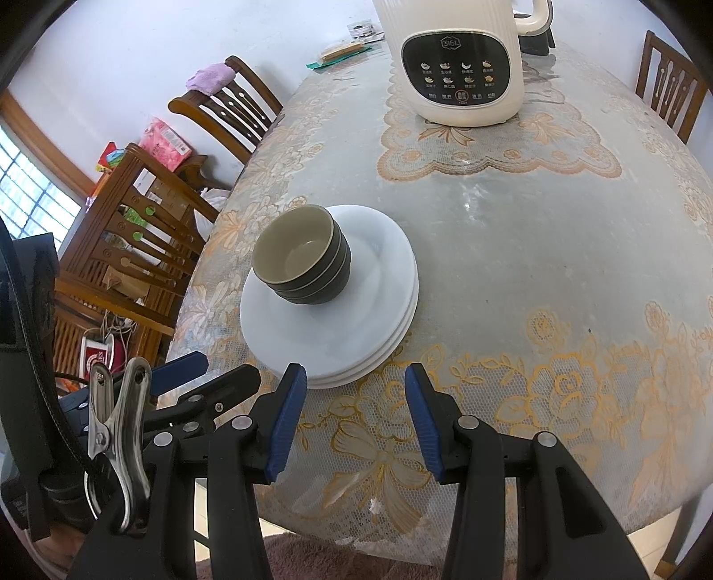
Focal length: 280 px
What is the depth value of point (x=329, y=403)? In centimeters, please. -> I'd estimate 19.1 cm.
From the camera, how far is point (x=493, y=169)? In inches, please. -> 9.0 in from the camera.
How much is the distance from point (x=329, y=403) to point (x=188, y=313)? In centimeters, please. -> ~23.0 cm
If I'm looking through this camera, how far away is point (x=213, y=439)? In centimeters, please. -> Somewhere near 6.6 cm.
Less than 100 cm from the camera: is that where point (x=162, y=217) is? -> Yes.
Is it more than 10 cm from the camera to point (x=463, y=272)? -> Yes.
